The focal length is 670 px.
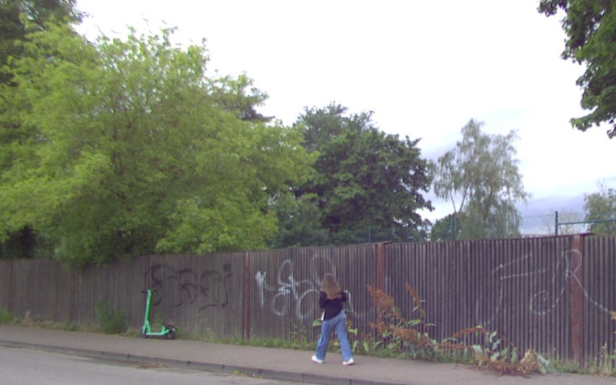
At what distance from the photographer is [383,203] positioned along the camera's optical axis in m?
65.2

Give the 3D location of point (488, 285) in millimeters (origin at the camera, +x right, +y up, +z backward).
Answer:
(3023, -1508, -10997)

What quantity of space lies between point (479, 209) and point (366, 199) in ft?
63.8

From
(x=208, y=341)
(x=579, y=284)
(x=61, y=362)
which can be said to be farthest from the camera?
(x=208, y=341)

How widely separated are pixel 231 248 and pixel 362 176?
47.8 meters

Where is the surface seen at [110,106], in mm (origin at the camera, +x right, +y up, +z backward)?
(-5128, 2165, -19472)

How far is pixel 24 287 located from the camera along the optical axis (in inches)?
923

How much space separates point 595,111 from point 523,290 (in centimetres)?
848

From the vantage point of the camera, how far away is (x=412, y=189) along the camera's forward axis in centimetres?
7375

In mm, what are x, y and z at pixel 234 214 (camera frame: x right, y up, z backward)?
(-1747, -552, -17309)

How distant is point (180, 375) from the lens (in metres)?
11.8

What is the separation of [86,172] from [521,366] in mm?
10034

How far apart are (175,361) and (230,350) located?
158 cm

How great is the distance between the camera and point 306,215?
5738 cm

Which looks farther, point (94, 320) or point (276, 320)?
point (94, 320)

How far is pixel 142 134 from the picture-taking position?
18251 millimetres

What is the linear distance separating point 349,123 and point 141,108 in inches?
2129

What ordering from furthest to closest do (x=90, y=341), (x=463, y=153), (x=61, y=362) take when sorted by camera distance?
(x=463, y=153)
(x=90, y=341)
(x=61, y=362)

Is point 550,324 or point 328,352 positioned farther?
point 328,352

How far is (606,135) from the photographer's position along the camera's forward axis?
15988 mm

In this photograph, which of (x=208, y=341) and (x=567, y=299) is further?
(x=208, y=341)

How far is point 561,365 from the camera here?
9646 millimetres

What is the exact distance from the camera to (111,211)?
18.3 m
